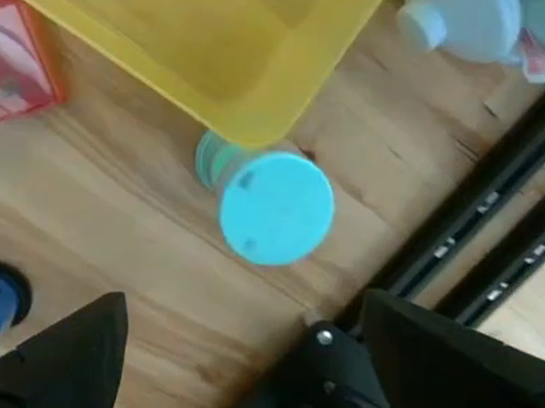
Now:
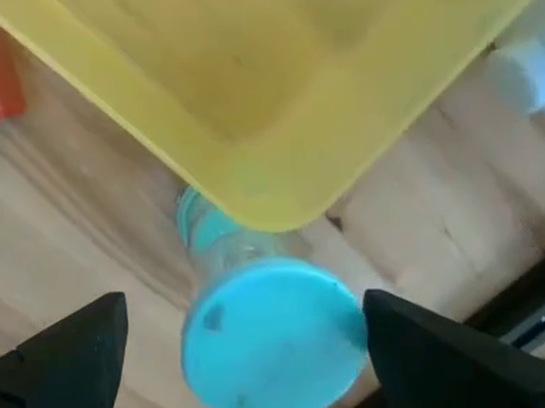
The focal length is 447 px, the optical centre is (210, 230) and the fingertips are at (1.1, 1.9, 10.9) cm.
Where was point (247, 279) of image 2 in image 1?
[258, 164]
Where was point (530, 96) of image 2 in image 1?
[426, 38]
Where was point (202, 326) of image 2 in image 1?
[237, 185]
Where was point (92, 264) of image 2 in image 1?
[132, 211]
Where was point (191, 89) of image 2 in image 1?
[191, 67]
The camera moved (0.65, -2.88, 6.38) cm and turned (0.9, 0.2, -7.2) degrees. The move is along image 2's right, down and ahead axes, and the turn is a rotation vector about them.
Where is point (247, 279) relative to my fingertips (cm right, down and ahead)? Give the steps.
In image 1: (258, 164)
Lens distortion: small
Corrected for the turn = (258, 164) rotated by (-0.9, -0.2, 7.2) degrees = (264, 178)
Shift in y = 178 - 279 = -101 px
Pixels from centre = 178 - 230 = -52 px
Depth = (focal length * move down - pixels from centre * move ahead) / shift = (447 * (-2.88) - (-52) * 6.38) / (-101) = (-1287.36 - (-331.76)) / (-101) = -955.6 / (-101) = 9.5 cm
Right of the camera = (x - centre x) * depth / focal length = (247 - 210) * 9.5 / 447 = 0.8 cm
Down from the camera = (y - centre y) * depth / focal length = (279 - 230) * 9.5 / 447 = 1.0 cm
From the fingertips = (right, down, depth) - fingertips = (0.8, 1.0, 9.5) - (1.1, 1.9, 10.9) = (-0.3, -0.9, -1.4) cm
Between the fingers? maybe
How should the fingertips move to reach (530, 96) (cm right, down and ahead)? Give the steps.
In image 1: (426, 38)
Lens distortion: small
Corrected for the turn = (426, 38) rotated by (-0.9, -0.2, 7.2) degrees = (445, 75)
Shift in x = 445 - 530 = -85 px
Pixels from centre = 445 - 210 = 235 px
Depth = (focal length * move right - pixels from centre * move ahead) / shift = (447 * 0.65 - 235 * 6.38) / (-85) = (290.55 - 1499.3) / (-85) = -1208.75 / (-85) = 14.2 cm
Right of the camera = (x - centre x) * depth / focal length = (530 - 210) * 14.2 / 447 = 10.2 cm
Down from the camera = (y - centre y) * depth / focal length = (96 - 230) * 14.2 / 447 = -4.3 cm
From the fingertips = (right, down, depth) - fingertips = (10.2, -4.3, 14.2) - (1.1, 1.9, 10.9) = (9.1, -6.2, 3.3) cm
Between the fingers? no
